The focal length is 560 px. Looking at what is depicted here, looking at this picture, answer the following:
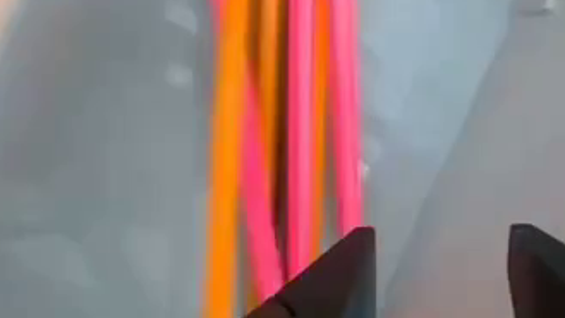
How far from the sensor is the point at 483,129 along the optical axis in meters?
0.180

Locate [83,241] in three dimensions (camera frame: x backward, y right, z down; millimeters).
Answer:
(-168, -54, 23)

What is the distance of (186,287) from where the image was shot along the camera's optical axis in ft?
0.585

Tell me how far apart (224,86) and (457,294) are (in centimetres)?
9.3

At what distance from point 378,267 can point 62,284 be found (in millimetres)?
96

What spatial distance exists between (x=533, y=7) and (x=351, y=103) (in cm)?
7.5

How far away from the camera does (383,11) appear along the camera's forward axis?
17.3 centimetres

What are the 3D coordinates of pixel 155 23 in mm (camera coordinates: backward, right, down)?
(-160, -34, -37)

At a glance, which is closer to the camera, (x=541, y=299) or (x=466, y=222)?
(x=541, y=299)

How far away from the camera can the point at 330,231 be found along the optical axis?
180 millimetres

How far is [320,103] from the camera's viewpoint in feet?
0.547

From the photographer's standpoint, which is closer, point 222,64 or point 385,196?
point 222,64

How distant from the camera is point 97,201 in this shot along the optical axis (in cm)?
16.7

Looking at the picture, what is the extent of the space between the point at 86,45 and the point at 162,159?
0.036 m

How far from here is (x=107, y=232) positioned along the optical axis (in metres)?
0.169

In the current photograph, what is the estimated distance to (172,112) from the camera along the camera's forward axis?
166mm

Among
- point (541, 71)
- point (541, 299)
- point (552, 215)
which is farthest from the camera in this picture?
point (541, 71)

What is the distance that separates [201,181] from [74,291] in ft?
0.152

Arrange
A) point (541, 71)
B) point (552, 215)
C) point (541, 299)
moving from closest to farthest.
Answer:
1. point (541, 299)
2. point (552, 215)
3. point (541, 71)

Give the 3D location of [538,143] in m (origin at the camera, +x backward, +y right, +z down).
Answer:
(-0.159, 0.078, -0.005)

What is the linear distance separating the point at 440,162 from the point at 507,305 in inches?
2.22

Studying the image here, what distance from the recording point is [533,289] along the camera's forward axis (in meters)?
0.084
